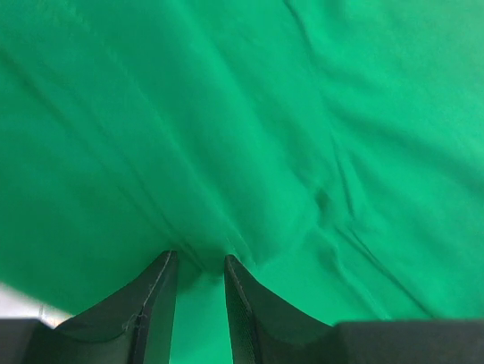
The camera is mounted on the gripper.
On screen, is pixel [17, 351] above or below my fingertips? below
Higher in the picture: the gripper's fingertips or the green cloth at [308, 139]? the green cloth at [308, 139]
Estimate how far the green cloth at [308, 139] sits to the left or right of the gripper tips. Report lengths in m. right by 0.057
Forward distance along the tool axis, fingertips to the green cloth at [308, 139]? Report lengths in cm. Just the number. 6.7
